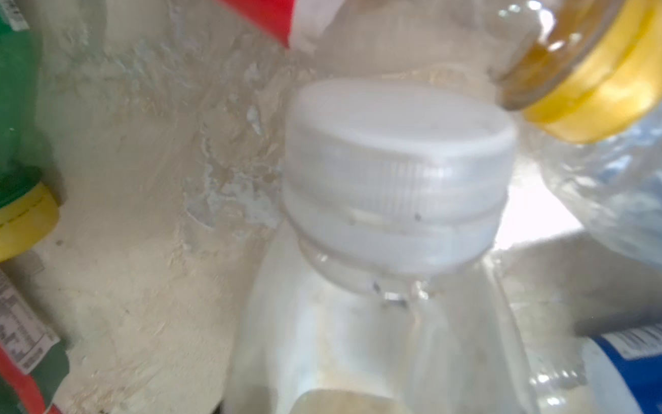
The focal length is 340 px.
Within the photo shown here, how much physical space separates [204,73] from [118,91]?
0.032 m

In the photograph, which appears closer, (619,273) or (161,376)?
(619,273)

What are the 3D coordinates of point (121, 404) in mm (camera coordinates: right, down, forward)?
(-102, 90, 193)

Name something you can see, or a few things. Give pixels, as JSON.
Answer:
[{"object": "yellow cap", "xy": [604, 67]}, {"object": "white-capped clear bottle", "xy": [385, 317]}]

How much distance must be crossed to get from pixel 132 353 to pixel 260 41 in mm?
147

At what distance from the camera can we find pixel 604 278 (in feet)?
0.376

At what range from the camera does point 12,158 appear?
0.402 ft

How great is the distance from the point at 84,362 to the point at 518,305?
0.198 metres

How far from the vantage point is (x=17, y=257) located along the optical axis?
0.526 ft

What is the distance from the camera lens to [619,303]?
0.387ft

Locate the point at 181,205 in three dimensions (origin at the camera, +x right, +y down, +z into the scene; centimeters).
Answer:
(-5.5, -0.2, 13.6)

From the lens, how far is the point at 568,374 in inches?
5.33

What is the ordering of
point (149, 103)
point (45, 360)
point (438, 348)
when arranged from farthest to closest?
point (45, 360), point (149, 103), point (438, 348)

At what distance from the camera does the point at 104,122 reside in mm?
126

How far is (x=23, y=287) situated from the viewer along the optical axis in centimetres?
16.8

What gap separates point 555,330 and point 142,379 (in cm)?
18.5

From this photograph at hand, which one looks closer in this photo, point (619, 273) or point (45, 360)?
point (619, 273)

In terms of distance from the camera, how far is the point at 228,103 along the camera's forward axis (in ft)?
0.376
